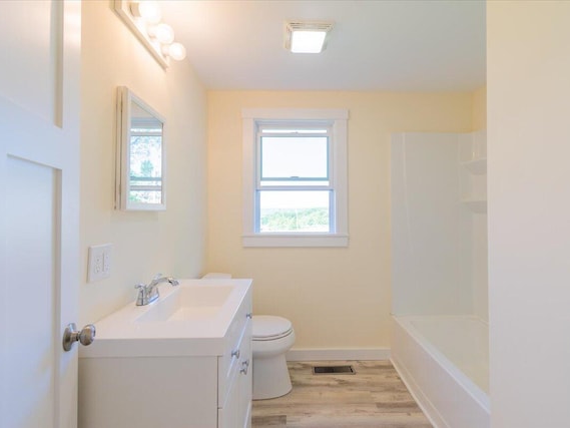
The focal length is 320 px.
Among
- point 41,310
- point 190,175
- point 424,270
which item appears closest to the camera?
point 41,310

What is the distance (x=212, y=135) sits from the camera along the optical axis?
2.67 meters

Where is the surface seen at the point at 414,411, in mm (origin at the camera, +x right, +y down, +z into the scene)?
(796, 1213, 1923)

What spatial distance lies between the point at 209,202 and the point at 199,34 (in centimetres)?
126

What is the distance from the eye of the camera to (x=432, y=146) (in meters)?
2.63

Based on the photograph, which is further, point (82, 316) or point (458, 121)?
point (458, 121)

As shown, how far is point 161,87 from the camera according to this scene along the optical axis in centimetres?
169

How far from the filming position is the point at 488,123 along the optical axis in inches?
42.4

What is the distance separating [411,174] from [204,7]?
75.8 inches

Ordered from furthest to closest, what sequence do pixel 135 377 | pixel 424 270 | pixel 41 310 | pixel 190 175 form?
pixel 424 270 → pixel 190 175 → pixel 135 377 → pixel 41 310

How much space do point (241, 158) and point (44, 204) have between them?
200 centimetres

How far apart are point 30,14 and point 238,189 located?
201 cm

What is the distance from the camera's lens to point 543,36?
83cm

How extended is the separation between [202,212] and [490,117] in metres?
2.00

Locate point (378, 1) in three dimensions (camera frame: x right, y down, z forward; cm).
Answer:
(46, -105, 155)

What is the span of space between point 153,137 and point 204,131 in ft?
3.51

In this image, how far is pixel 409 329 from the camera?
2332 millimetres

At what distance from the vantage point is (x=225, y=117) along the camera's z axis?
2.67 meters

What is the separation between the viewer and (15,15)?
0.64m

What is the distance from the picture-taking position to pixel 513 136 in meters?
0.95

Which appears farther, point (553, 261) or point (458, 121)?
point (458, 121)

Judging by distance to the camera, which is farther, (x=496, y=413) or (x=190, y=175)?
(x=190, y=175)

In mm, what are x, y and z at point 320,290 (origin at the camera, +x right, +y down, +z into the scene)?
(298, 640, 2656)
